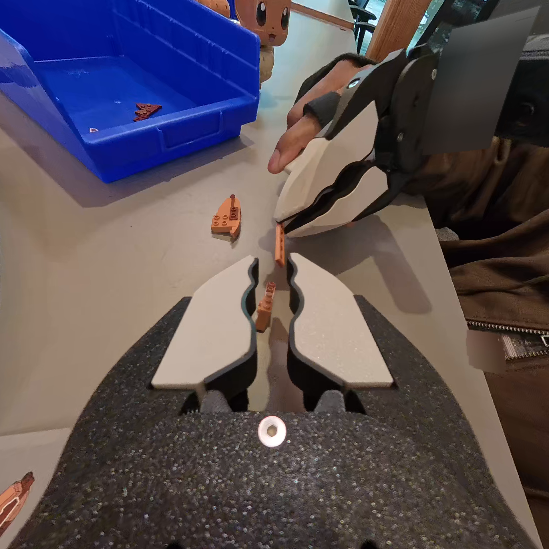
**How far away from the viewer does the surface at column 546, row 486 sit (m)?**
0.175 metres

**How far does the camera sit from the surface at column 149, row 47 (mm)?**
333 millimetres

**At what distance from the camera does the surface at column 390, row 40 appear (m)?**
1.225 metres

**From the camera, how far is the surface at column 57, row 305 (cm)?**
15.9 centimetres

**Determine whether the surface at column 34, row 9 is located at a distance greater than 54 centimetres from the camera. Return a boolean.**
false

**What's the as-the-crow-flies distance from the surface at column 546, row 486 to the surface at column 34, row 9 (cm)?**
70.9 centimetres

